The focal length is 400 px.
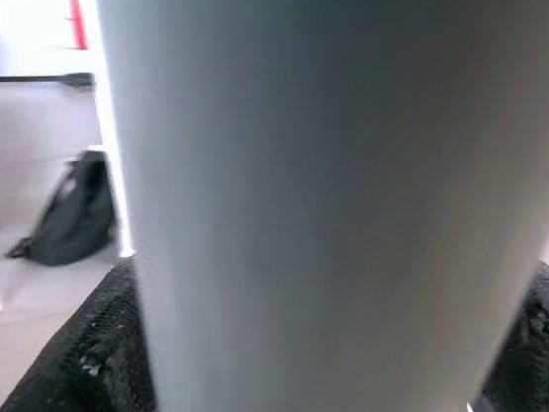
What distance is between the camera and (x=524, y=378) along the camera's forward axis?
2.50 inches

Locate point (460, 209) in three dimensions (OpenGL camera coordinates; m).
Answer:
(0.022, -0.001, -0.046)

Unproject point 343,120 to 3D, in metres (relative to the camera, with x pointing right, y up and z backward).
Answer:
(0.007, 0.009, -0.041)

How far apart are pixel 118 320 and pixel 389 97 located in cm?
5.3

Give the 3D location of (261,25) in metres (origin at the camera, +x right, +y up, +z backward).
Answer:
(-0.001, 0.018, -0.039)

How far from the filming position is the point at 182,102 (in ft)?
0.146

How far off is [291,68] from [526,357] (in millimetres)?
59

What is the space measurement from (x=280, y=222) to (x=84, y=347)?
0.126ft

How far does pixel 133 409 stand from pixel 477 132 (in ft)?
0.215

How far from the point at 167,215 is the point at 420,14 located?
37mm

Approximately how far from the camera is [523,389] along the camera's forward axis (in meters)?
0.064

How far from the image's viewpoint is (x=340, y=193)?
1.76 inches

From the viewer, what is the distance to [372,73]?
0.129 feet

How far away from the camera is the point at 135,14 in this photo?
0.042m

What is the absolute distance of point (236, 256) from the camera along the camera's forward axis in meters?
0.051

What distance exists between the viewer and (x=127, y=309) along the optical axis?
0.218ft

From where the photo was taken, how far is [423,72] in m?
0.039
